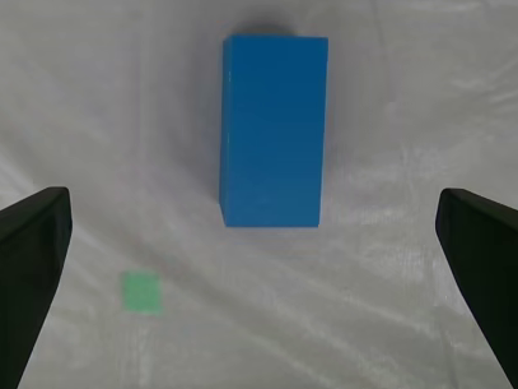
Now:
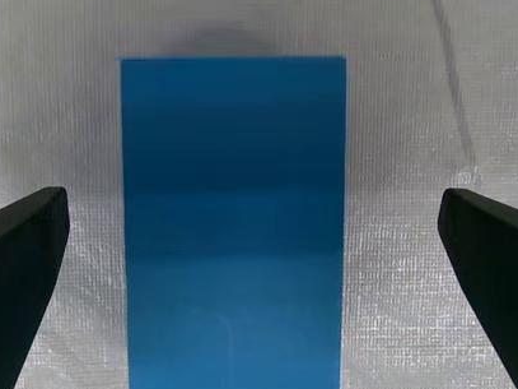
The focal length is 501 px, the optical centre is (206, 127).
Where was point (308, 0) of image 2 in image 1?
[310, 10]
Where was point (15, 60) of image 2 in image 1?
[158, 36]
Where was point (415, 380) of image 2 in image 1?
[361, 217]
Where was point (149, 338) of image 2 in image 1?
[237, 160]
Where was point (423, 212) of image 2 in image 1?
[367, 124]
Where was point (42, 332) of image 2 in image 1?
[163, 183]
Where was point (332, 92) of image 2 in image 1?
[321, 52]
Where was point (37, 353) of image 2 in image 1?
[160, 195]
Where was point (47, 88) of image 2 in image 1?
[173, 51]
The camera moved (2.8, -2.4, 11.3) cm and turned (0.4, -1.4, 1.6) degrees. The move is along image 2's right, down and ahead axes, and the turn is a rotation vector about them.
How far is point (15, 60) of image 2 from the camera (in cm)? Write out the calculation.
In image 1: (158, 36)
Lens distortion: small
Corrected for the turn = (158, 36) rotated by (-0.4, 1.4, -1.6) degrees = (168, 41)
Shift in x = 168 - 15 = 153 px
Pixels from centre = 168 - 206 = -38 px
Depth = (focal length × move right - pixels from centre × move ahead) / shift = (501 × 2.8 - (-38) × 11.3) / 153 = (1402.8 - (-429.4)) / 153 = 1832.2 / 153 = 12.0 cm
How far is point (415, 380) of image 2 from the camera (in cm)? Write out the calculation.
In image 1: (361, 217)
Lens distortion: small
Corrected for the turn = (361, 217) rotated by (-0.4, 1.4, -1.6) degrees = (377, 217)
Shift in y = 217 - 380 = -163 px
Pixels from centre = 217 - 127 = 90 px
Depth = (focal length × move down - pixels from centre × move ahead) / shift = (501 × (-2.4) - 90 × 11.3) / (-163) = (-1202.4 - 1017) / (-163) = -2219.4 / (-163) = 13.6 cm
